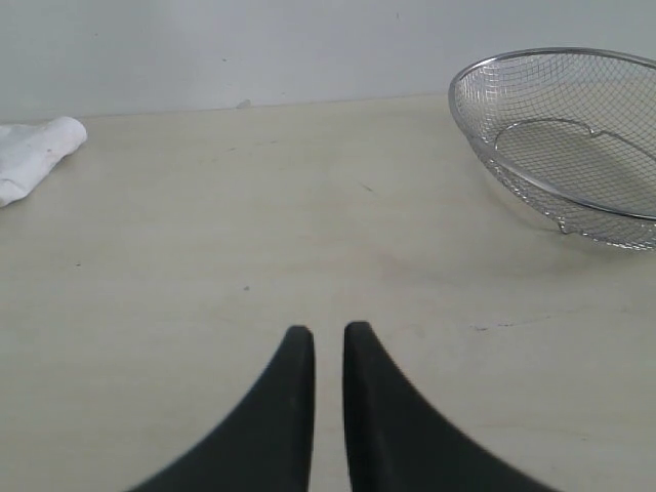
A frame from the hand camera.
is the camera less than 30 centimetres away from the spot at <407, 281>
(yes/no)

No.

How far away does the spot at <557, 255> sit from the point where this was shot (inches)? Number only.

15.3

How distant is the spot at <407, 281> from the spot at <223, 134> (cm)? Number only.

35.2

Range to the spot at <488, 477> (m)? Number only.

0.061

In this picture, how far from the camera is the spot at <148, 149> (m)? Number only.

0.626

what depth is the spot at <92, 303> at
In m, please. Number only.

0.408

